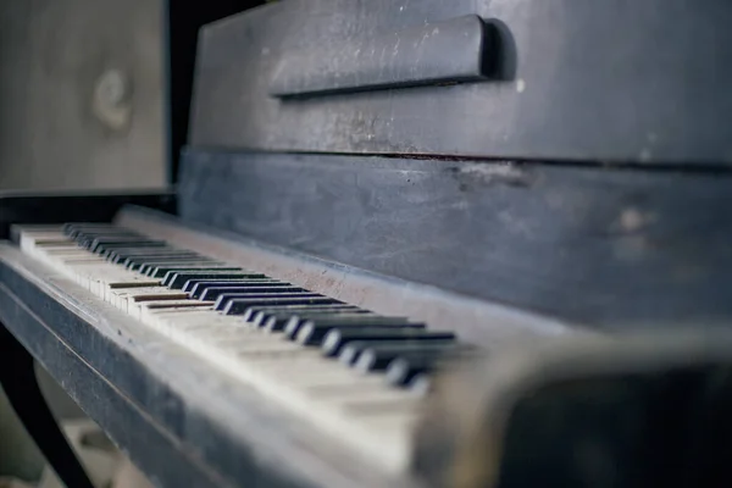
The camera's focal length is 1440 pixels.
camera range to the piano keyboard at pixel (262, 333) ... 249.5 cm
